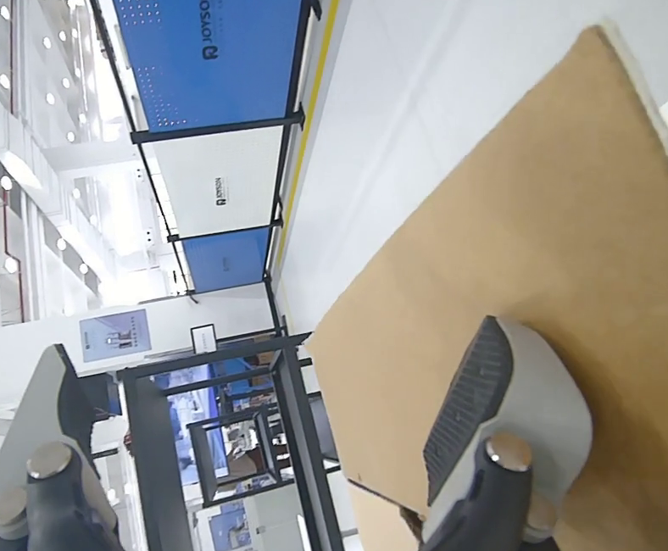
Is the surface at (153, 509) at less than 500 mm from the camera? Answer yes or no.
no

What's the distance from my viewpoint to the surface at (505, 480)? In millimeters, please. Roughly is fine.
69 mm

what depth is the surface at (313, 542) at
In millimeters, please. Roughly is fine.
967 mm

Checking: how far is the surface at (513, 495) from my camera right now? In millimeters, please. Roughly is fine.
68 mm

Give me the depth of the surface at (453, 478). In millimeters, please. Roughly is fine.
76 mm

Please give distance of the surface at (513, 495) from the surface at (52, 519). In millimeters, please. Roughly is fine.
77 mm

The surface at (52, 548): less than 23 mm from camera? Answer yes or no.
no

